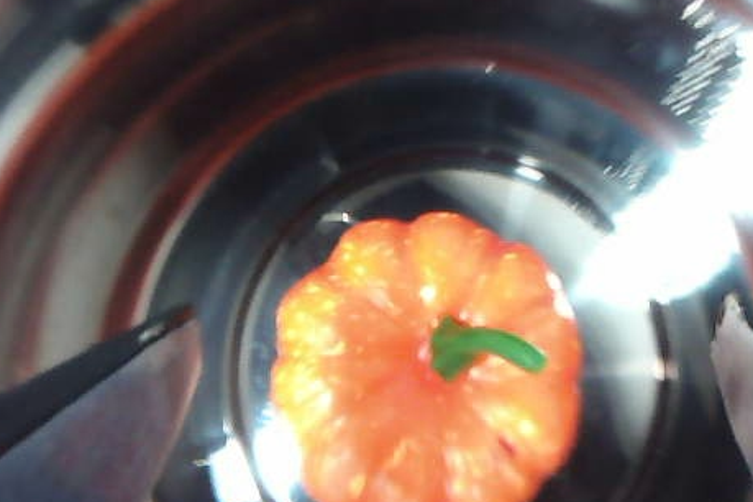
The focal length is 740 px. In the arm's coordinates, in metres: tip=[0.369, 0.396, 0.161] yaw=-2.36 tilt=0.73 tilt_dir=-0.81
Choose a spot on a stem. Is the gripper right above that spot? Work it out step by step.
Stem: at (458, 343)
Spot straight below the gripper: (454, 350)
Error right in the picture ≈ 0.000 m
Error up in the picture ≈ 0.001 m
Picture right, in the arm's axes = (cos(yaw), sin(yaw)) = (cos(-2.36), sin(-2.36)) = (-0.710, -0.704)
Picture up, in the arm's axes = (-sin(yaw), cos(yaw)) = (0.704, -0.710)
Move = error right × picture right + error up × picture up = 0.000 × (-0.710, -0.704) + 0.001 × (0.704, -0.710) = (0.001, -0.001) m
Goal = tip + move = (0.369, 0.396) + (0.001, -0.001) = (0.370, 0.395) m
Distance to move = √(0.001² + (-0.001)²) = 0.001 m
Lined up (within 0.02 m)? 0.001 < 0.02, so yes
